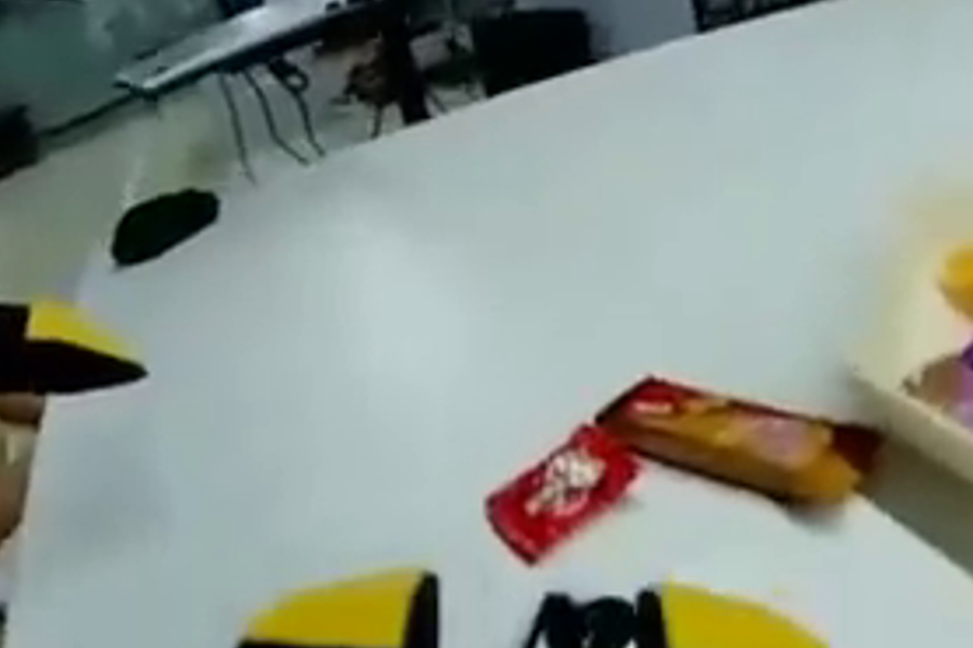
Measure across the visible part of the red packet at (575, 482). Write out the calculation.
Real size ≈ 4.7 cm
Opposite edges: (501, 538), (624, 446)
Size in pixels = sqrt((624 - 501)^2 + (538 - 446)^2) = 154 px
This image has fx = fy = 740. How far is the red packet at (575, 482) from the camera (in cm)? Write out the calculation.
Depth = focal length * real size / size in pixels = 740 * 4.7 / 154 = 22.6 cm
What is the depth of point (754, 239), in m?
0.344
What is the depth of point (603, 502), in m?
0.207
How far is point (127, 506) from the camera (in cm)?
25.1
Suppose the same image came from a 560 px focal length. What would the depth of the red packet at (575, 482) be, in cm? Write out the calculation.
Depth = focal length * real size / size in pixels = 560 * 4.7 / 154 = 17.1 cm
